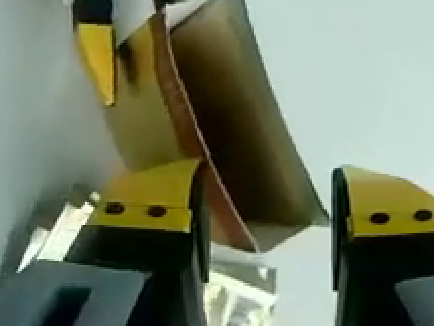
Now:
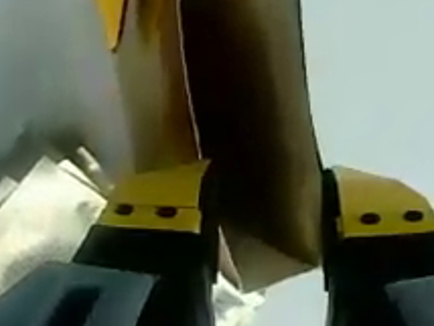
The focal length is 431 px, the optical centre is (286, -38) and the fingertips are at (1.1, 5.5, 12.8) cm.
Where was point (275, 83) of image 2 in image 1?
[252, 109]
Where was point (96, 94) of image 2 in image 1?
[100, 144]
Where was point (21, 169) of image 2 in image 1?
[49, 218]
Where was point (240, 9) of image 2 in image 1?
[205, 55]
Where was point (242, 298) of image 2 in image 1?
[260, 300]
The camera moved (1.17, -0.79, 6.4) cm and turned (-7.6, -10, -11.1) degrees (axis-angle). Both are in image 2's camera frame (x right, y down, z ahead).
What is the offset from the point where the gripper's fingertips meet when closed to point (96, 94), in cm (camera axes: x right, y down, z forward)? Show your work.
In image 1: (100, 144)
Lens distortion: too large to triangulate
Depth ≈ 23.9 cm
Right of the camera ≈ -11.8 cm
Down from the camera ≈ 8.2 cm
From the fingertips = (right, down, depth) − fingertips = (-11.8, 8.2, 23.9) − (1.1, 5.5, 12.8) = (-12.9, 2.7, 11.1) cm
Between the fingers? no
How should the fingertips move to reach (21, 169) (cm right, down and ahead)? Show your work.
In image 1: (49, 218)
Lens distortion: too large to triangulate
Depth ≈ 18.6 cm
Right of the camera ≈ -14.8 cm
Down from the camera ≈ 11.6 cm
From the fingertips = (right, down, depth) − fingertips = (-14.8, 11.6, 18.6) − (1.1, 5.5, 12.8) = (-15.9, 6.1, 5.8) cm
Between the fingers? no
